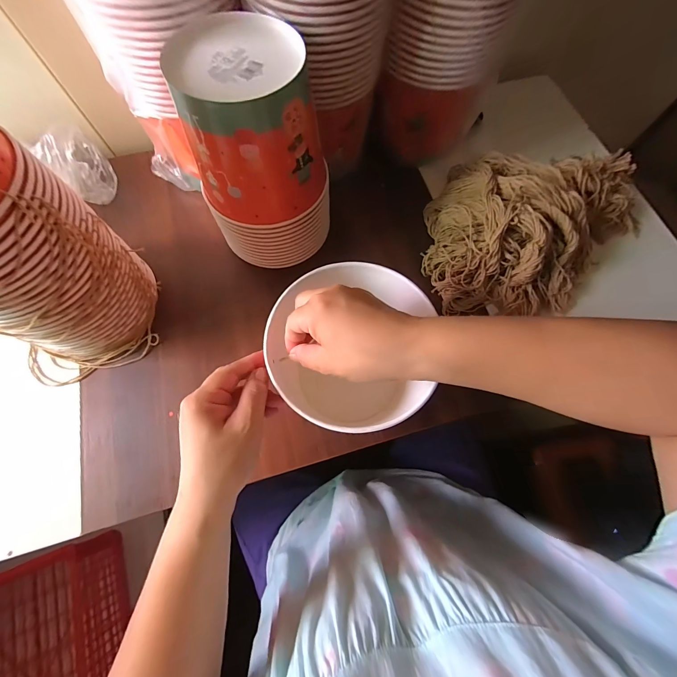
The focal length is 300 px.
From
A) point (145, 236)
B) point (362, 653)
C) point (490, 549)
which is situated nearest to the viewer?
point (362, 653)

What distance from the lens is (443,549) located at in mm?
283

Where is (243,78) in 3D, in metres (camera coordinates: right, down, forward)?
(-0.088, -0.240, 0.281)

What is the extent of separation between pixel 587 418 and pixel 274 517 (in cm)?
52.9

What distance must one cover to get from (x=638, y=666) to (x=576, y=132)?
74.6cm

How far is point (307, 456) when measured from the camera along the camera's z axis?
0.38 metres

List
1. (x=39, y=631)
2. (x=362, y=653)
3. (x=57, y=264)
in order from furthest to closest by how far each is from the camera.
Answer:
(x=39, y=631) → (x=57, y=264) → (x=362, y=653)

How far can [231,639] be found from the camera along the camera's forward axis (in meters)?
0.55

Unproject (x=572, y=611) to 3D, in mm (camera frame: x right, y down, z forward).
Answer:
(176, 206, 229)

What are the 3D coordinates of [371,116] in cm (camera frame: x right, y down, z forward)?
(4.9, -32.8, 44.9)

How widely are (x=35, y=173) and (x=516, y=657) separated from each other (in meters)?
0.52

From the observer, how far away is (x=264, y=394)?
26.2 cm

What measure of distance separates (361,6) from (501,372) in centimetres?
36.9

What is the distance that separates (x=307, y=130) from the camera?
0.31 metres

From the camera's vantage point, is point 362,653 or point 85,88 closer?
point 362,653

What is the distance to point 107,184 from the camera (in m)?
0.50

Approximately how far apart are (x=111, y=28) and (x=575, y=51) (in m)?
1.42

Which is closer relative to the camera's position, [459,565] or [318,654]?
[318,654]

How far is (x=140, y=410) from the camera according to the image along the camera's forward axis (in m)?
0.38

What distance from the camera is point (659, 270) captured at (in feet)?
1.76

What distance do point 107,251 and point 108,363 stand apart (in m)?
0.15

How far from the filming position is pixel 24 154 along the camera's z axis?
27.7 cm
